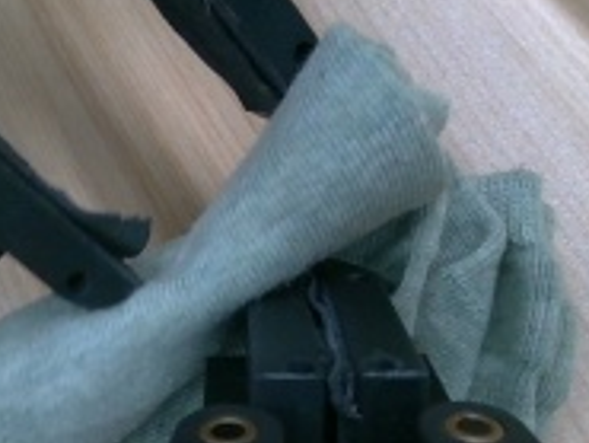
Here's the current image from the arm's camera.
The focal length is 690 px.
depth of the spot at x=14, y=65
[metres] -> 0.158 meters
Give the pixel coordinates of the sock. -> x=297, y=199
